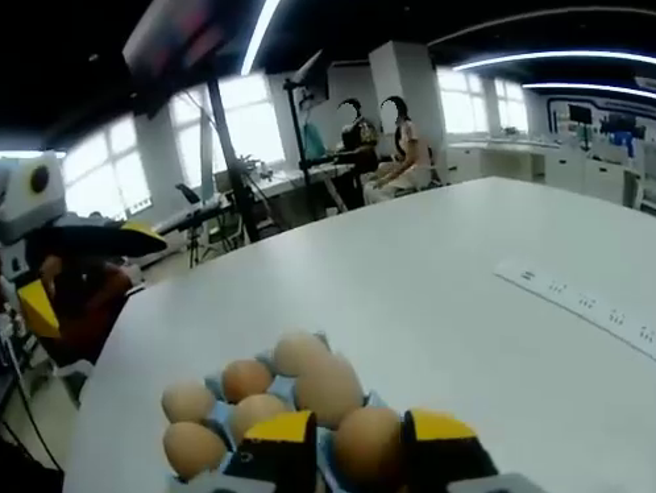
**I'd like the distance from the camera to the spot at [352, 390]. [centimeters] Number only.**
13.6

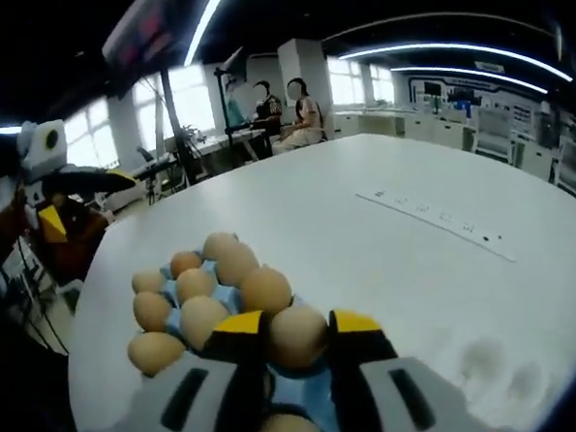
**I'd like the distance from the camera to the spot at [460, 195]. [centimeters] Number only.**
27.4

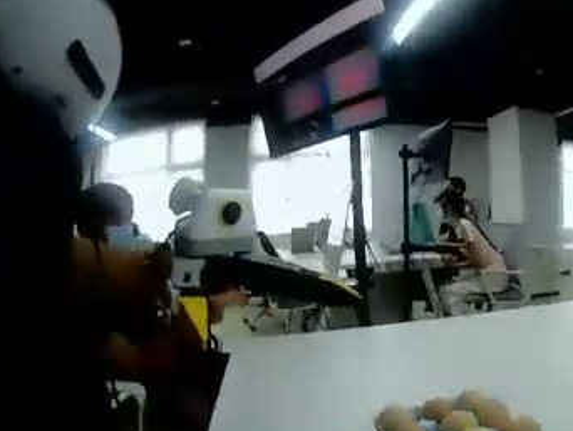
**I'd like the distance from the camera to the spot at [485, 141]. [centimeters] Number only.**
455.2

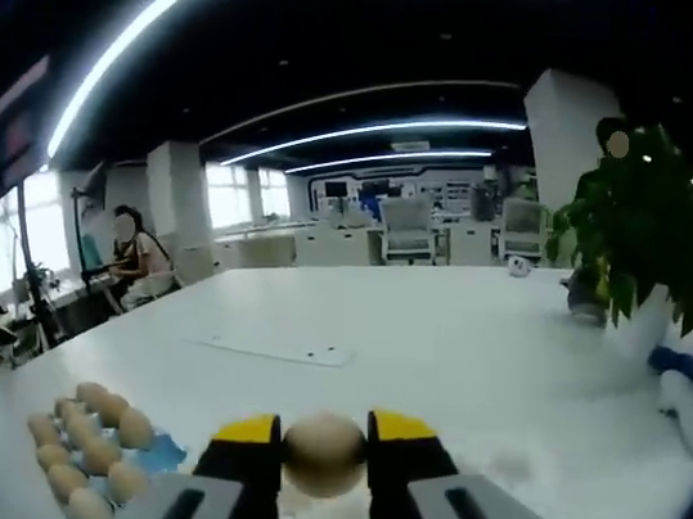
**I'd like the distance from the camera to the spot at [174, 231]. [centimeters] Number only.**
347.6

